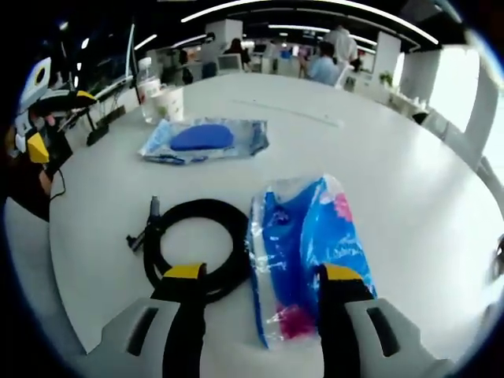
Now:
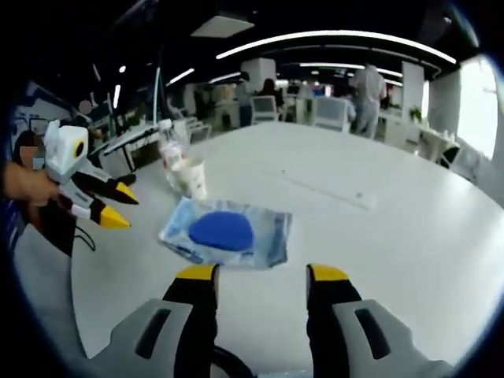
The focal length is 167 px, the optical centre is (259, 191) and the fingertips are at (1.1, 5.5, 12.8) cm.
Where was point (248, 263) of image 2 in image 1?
[231, 154]
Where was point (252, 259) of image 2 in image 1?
[235, 150]
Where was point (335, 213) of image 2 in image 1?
[306, 125]
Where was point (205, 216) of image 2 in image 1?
[184, 131]
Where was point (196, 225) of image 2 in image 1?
[177, 138]
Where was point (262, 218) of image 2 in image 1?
[240, 125]
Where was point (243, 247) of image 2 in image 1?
[225, 145]
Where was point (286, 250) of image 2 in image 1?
[266, 139]
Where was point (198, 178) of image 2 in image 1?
[177, 102]
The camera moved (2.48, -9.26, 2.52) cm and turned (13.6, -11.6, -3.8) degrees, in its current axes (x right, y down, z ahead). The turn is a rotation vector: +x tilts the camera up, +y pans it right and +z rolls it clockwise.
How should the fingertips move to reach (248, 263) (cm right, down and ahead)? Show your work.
In image 1: (231, 154)
Lens distortion: too large to triangulate
Depth by eye ≈ 20.4 cm
Right of the camera ≈ -1.5 cm
Down from the camera ≈ 9.4 cm
Offset = (right, down, depth) − fingertips = (-1.5, 9.4, 20.4) − (1.1, 5.5, 12.8) = (-2.6, 3.9, 7.6) cm
Between the fingers? no
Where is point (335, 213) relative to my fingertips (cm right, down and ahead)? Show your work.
In image 1: (306, 125)
Lens distortion: too large to triangulate
Depth by eye ≈ 28.1 cm
Right of the camera ≈ 13.9 cm
Down from the camera ≈ 4.0 cm
Offset = (right, down, depth) − fingertips = (13.9, 4.0, 28.1) − (1.1, 5.5, 12.8) = (12.8, -1.5, 15.3) cm
Between the fingers? no
